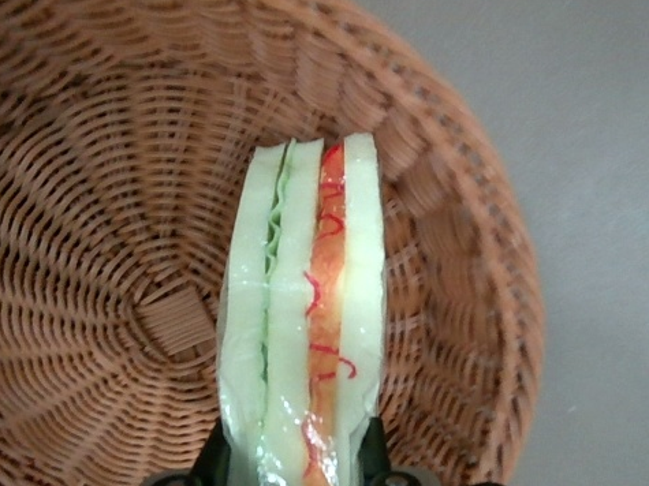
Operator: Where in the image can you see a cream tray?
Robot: no cream tray in view
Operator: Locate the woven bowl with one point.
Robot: x=79, y=239
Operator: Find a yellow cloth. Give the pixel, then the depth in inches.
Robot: yellow cloth not visible
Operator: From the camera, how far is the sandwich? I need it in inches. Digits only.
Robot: 5.8
